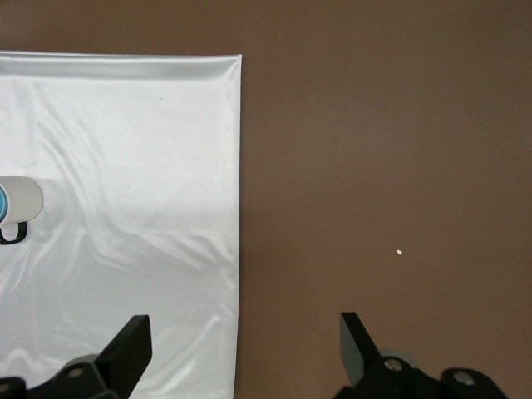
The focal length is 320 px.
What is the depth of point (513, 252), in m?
0.590
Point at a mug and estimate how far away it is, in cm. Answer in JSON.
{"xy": [26, 198], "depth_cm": 57.5}
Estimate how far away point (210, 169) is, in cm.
60.2
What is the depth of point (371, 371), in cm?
10.4
